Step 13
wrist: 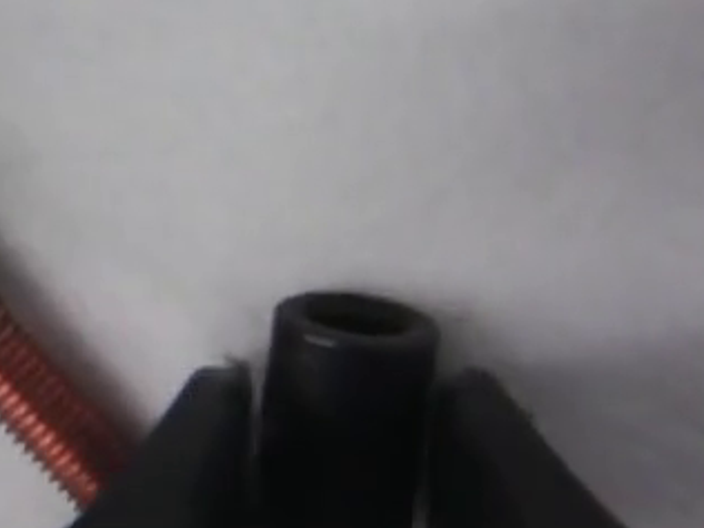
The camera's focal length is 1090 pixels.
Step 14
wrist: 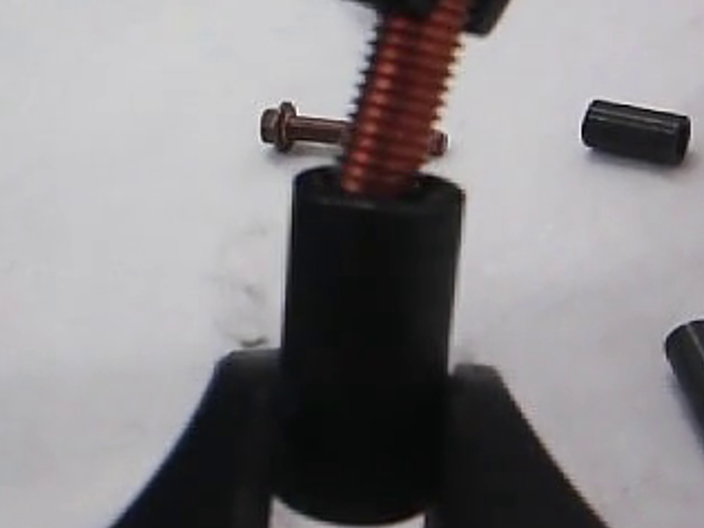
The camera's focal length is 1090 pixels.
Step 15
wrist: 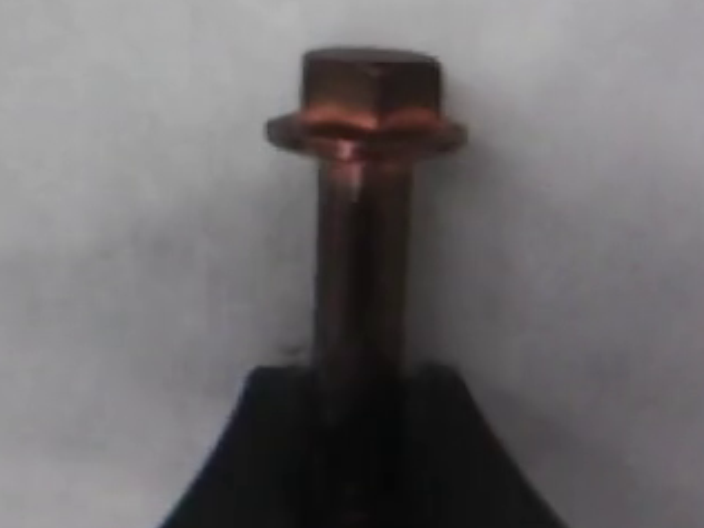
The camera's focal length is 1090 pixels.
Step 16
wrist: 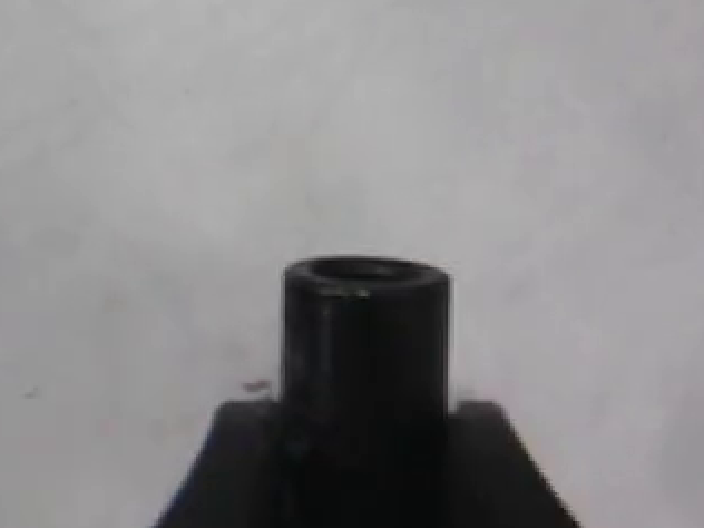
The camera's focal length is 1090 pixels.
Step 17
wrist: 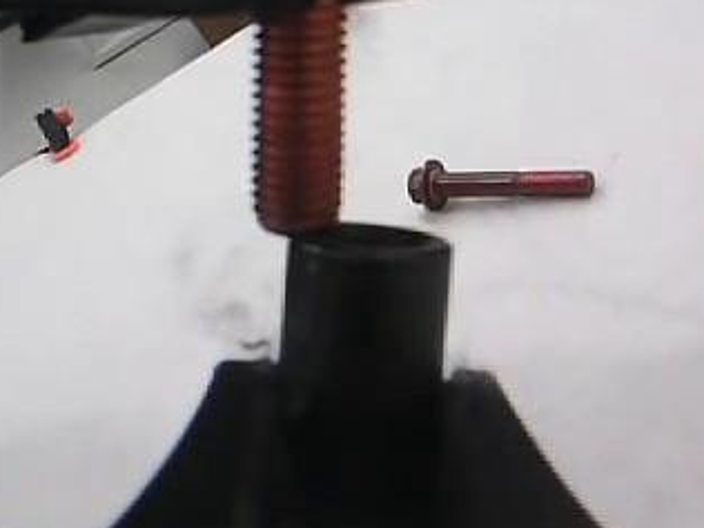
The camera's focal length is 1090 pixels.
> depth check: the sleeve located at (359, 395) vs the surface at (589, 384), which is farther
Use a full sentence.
Out of the sleeve located at (359, 395) and the surface at (589, 384), the one further from the camera is the surface at (589, 384).
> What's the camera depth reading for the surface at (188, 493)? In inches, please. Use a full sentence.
Looking through the camera, the surface at (188, 493) is about 3.5 in away.
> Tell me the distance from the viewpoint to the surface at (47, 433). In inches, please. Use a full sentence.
Measured from the camera, the surface at (47, 433) is 17.2 in away.
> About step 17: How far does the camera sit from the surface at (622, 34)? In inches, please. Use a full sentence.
Relative to the camera, the surface at (622, 34) sits at a depth of 17.3 in.
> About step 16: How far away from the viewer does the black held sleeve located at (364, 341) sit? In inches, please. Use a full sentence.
The distance between the camera and the black held sleeve located at (364, 341) comes out to 4.2 in.
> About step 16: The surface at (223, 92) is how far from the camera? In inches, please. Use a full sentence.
The surface at (223, 92) appears at a camera distance of 10.8 in.
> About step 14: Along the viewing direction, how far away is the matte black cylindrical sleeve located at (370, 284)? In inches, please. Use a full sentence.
The photo places the matte black cylindrical sleeve located at (370, 284) at a depth of 4.1 in.
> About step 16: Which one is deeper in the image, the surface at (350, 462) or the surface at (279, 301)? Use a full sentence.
Between the surface at (350, 462) and the surface at (279, 301), the one that lies farther from the camera is the surface at (279, 301).
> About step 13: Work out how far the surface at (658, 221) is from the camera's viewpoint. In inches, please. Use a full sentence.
Measured from the camera, the surface at (658, 221) is 4.6 in away.
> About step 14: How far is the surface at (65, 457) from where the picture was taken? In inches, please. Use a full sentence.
The surface at (65, 457) appears at a camera distance of 13.1 in.
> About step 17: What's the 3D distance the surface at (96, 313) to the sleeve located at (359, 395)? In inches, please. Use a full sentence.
Going straight from the surface at (96, 313) to the sleeve located at (359, 395) covers 15.5 in.
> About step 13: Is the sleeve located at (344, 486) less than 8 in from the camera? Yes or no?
Yes.
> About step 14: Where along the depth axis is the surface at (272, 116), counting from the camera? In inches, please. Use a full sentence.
The depth of the surface at (272, 116) is 16.2 in.
